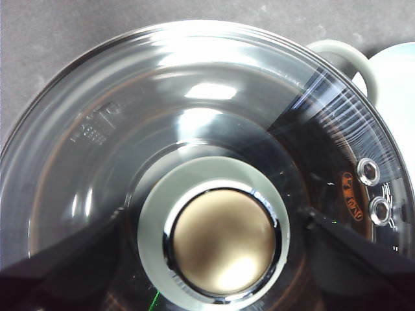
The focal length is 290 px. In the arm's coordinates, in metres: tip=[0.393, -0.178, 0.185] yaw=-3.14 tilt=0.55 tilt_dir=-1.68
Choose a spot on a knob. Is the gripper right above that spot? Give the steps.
Knob: at (223, 241)
Going straight down, the gripper lands at: (212, 215)
Error right in the picture ≈ 0.003 m
Error up in the picture ≈ -0.010 m
Picture right, in the arm's axes = (cos(yaw), sin(yaw)) = (cos(-3.14), sin(-3.14)) = (-1.000, -0.002)
Picture up, in the arm's axes = (-sin(yaw), cos(yaw)) = (0.002, -1.000)
Move = error right * picture right + error up * picture up = 0.003 * (-1.000, -0.002) + (-0.010) * (0.002, -1.000) = (-0.003, 0.010) m
Goal = tip + move = (0.393, -0.178) + (-0.003, 0.010) = (0.390, -0.168) m
Distance to move = sqrt((-0.003)^2 + 0.010^2) = 0.010 m
Lined up (within 0.02 m)? 0.010 < 0.02, so yes
